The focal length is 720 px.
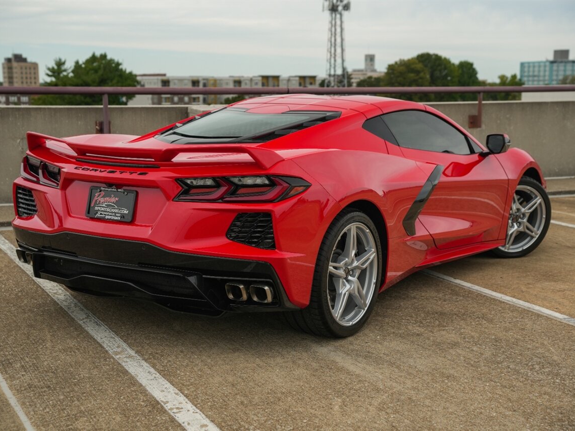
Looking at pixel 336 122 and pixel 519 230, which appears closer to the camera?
pixel 336 122

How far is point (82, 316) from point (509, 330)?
271cm

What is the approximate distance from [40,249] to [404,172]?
7.67 ft

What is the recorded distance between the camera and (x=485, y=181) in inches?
224

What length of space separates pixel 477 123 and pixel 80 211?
834cm

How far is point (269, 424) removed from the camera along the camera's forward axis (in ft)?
10.3

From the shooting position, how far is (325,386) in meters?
3.57

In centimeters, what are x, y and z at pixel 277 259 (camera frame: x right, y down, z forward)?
(-5, 23, 368)

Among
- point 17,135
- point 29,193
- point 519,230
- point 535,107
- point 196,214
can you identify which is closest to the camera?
point 196,214

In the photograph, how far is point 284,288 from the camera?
3.76m

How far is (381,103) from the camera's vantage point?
5.02 metres

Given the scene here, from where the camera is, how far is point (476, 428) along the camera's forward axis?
3.14m

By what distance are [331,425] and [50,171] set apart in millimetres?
2300

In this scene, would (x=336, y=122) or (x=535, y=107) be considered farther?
(x=535, y=107)

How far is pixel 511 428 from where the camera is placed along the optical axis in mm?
3153

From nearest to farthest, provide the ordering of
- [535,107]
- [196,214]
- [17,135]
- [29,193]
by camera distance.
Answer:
[196,214]
[29,193]
[17,135]
[535,107]

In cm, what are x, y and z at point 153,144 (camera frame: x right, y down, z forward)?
(-85, -45, 457)

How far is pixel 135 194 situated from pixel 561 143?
9.57 metres

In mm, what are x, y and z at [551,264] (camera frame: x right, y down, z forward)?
(2269, 423, 6180)

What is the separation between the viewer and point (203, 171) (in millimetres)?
3691

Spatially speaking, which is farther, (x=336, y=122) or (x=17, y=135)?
(x=17, y=135)

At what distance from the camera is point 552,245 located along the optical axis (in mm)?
6988

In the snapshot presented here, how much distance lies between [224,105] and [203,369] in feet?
8.82
